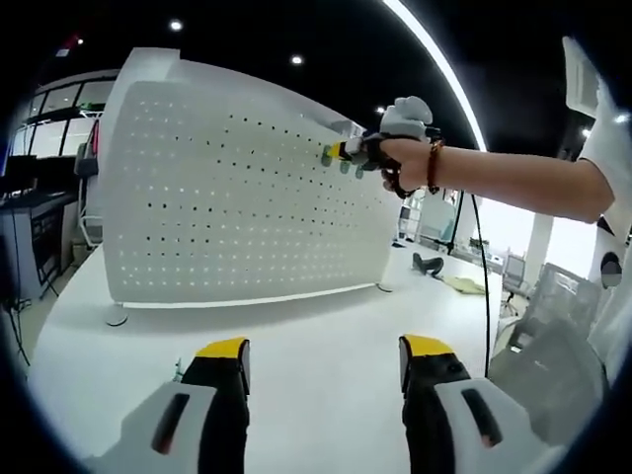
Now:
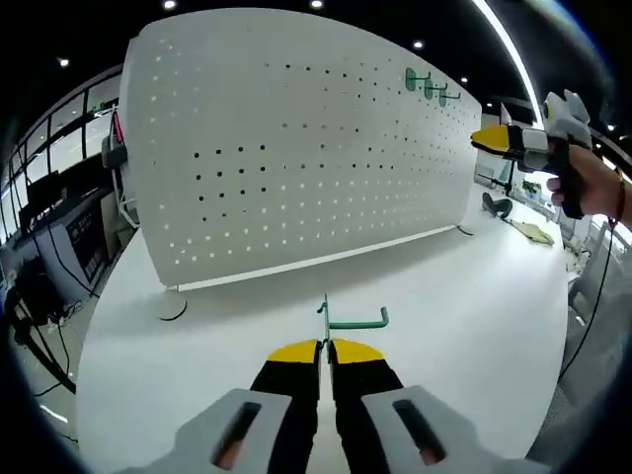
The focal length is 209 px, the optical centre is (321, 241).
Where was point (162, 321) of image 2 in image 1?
[108, 325]
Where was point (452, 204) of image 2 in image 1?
[368, 265]
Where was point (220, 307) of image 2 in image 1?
[152, 324]
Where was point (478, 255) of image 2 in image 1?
[389, 309]
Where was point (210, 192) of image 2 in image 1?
[155, 234]
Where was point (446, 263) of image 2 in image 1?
[351, 315]
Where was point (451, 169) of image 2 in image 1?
[366, 233]
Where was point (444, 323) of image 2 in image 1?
[332, 362]
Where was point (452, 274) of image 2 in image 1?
[354, 324]
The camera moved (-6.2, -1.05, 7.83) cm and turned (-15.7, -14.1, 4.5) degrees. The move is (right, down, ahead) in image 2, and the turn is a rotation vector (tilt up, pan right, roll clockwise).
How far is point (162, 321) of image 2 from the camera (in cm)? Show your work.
Match in image 1: (108, 325)
Lens distortion: too large to triangulate
Depth ≈ 19.5 cm
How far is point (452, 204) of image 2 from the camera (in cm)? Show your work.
Match in image 1: (368, 265)
Lens distortion: too large to triangulate
Depth ≈ 45.7 cm
